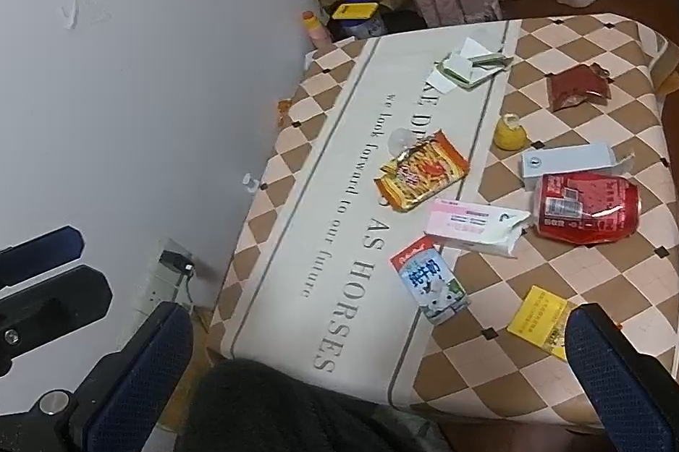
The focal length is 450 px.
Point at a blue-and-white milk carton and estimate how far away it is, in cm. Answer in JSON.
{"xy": [431, 279], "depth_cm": 49.2}
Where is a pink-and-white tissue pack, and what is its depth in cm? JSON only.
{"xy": [476, 227], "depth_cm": 50.3}
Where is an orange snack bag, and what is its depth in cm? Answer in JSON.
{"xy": [422, 171], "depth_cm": 57.3}
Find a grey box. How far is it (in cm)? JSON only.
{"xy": [563, 162], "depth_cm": 49.0}
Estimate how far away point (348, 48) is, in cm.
80.2
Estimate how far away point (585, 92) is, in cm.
54.8
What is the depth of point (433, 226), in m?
0.526
